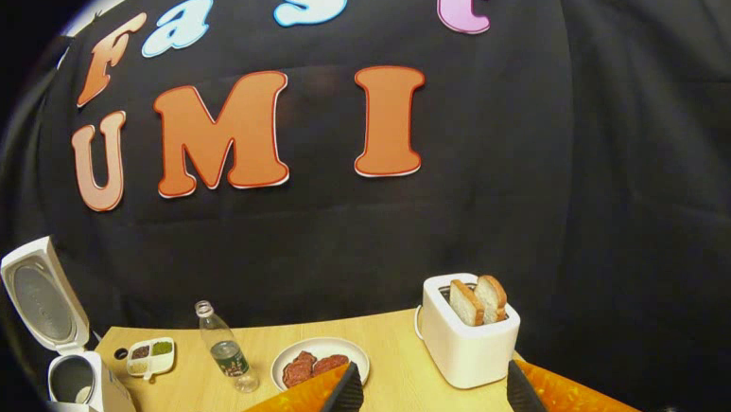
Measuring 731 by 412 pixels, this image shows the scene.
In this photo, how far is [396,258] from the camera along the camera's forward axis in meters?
0.807

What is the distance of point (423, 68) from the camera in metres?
0.682

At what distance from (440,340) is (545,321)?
1.902 feet

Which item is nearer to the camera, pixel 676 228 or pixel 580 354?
pixel 676 228

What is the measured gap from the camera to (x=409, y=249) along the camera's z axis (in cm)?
80.7

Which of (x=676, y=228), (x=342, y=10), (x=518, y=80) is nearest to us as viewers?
(x=676, y=228)

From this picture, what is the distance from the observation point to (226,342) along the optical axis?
44.6 cm

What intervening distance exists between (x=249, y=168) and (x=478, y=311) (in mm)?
609

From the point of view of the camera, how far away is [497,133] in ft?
2.470

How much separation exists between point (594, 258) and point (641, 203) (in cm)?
23.0

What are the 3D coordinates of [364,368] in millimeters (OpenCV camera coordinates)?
(-17, 346, 502)

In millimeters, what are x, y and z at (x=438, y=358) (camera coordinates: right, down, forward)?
(120, 312, 474)

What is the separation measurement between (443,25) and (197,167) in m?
0.736

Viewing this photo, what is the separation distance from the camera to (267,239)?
29.54 inches

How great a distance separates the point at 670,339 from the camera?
35.8 cm

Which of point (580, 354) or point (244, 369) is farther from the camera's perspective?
point (580, 354)

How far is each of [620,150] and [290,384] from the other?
97.7 cm

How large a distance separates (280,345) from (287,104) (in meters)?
0.628

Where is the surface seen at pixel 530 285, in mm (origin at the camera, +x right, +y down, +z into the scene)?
(503, 277, 804)

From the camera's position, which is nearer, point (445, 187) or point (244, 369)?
point (244, 369)

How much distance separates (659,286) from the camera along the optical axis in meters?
0.425

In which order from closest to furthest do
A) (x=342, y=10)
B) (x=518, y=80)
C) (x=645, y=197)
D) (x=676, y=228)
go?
1. (x=676, y=228)
2. (x=645, y=197)
3. (x=342, y=10)
4. (x=518, y=80)

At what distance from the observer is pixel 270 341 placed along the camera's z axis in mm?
640
